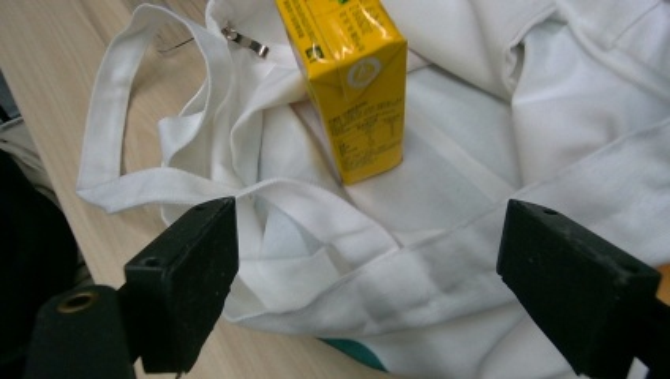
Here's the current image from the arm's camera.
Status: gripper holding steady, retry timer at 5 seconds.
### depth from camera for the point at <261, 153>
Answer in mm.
It's roughly 234 mm from the lens.

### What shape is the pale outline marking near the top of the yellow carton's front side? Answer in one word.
Circle

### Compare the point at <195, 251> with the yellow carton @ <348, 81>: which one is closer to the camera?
The point at <195, 251>.

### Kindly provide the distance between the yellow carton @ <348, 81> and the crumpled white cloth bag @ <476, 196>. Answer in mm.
Approximately 121 mm.

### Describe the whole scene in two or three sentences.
A yellow carton with printed text sits on a crumpled white fabric bag with a strap and a metal zipper pull. The bag lies on a light wood-grain surface. Two black gripper fingers reach in from the lower left and lower right.

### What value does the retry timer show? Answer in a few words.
5 seconds

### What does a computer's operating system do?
It manages the computer's hardware and lets other programs run on it.

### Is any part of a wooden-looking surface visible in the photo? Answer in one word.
Yes

